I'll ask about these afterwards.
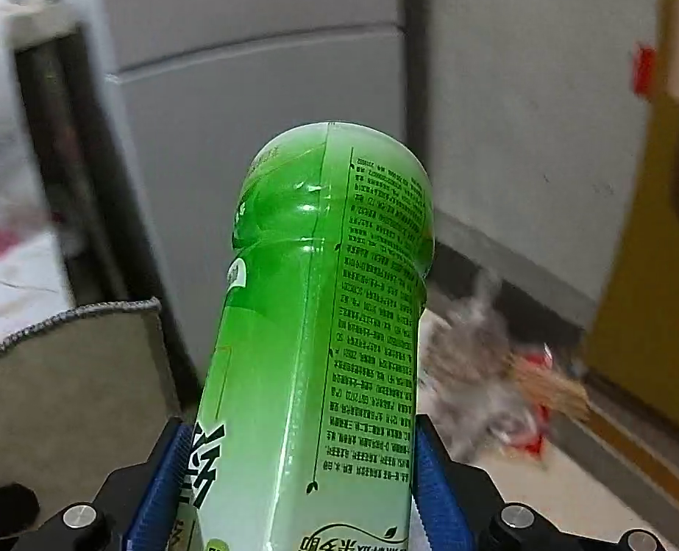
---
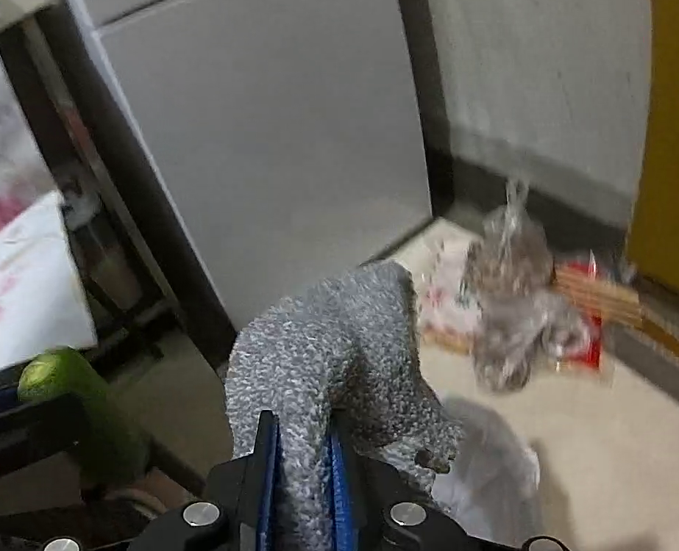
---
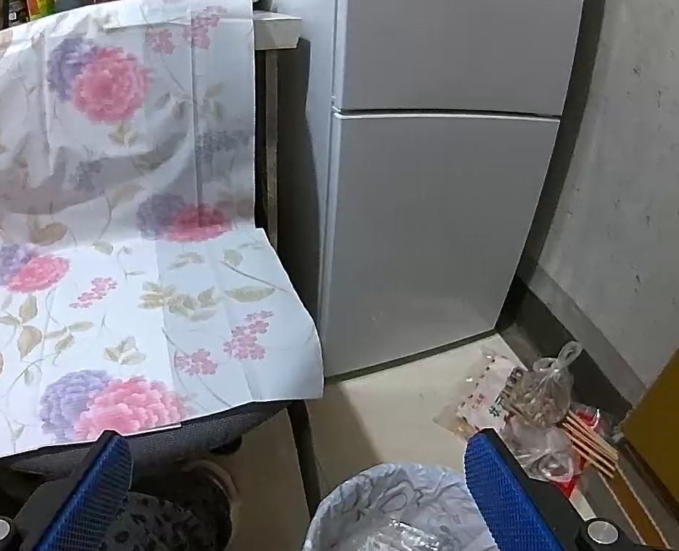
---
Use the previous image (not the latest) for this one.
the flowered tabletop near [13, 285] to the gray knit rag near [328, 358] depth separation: 15.1 centimeters
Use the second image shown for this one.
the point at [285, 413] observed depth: 11.0 centimeters
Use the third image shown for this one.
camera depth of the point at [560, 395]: 87.0 centimeters
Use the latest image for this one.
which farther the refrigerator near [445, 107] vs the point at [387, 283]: The point at [387, 283]
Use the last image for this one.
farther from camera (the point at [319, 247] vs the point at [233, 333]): The point at [319, 247]
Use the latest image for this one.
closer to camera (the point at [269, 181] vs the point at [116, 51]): The point at [116, 51]
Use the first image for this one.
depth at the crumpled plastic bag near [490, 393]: 68.7 centimeters
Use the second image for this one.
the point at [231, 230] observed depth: 68.2 centimeters
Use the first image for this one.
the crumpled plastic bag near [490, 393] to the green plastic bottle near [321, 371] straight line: 66.0 centimeters
